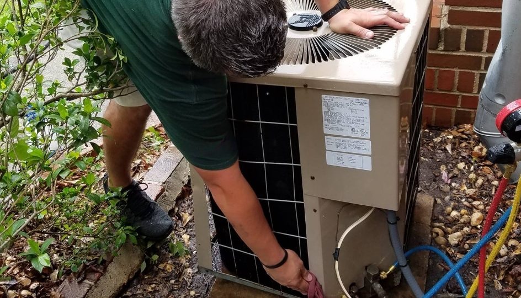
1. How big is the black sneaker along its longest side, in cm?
31 centimeters, roughly.
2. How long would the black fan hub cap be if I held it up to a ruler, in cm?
That's around 10 centimeters.
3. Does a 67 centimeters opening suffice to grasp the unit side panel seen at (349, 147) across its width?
Yes.
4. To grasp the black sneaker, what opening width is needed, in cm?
Around 12 centimeters across.
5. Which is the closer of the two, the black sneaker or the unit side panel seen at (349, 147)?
The unit side panel, it seems.
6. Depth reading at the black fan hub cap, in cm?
Around 226 centimeters.
